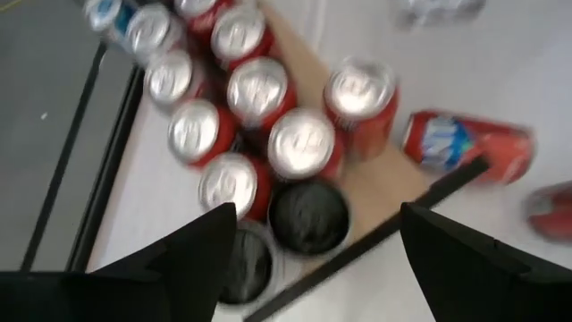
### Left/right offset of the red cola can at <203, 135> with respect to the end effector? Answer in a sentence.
The sideways correction needed to align the end effector with the red cola can at <203, 135> is 3.4 inches to the left.

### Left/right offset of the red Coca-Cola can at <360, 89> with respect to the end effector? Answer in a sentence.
The sideways correction needed to align the end effector with the red Coca-Cola can at <360, 89> is 1.8 inches to the right.

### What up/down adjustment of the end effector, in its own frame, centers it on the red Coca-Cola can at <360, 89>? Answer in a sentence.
The gripper's vertical error to the red Coca-Cola can at <360, 89>, expressed in its own frame, is 1.3 inches up.

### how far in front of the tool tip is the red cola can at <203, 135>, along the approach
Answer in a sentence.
To be level with the red cola can at <203, 135>, the gripper must still advance 6.1 inches.

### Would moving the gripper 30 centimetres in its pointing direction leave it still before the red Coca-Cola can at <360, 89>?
nope

